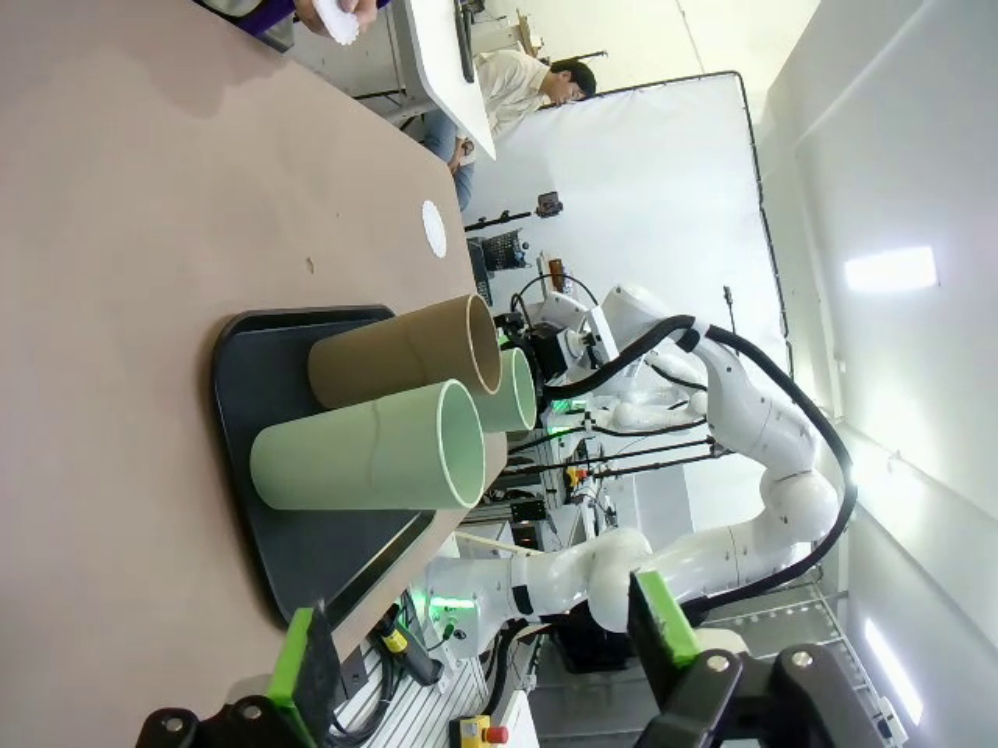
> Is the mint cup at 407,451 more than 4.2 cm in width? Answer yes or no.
Yes.
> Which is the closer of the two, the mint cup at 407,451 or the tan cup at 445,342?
The mint cup.
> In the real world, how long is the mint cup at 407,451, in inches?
6.7 in.
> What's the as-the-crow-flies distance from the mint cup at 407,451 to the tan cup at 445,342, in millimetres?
119 mm.
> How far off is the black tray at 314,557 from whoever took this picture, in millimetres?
440 mm.
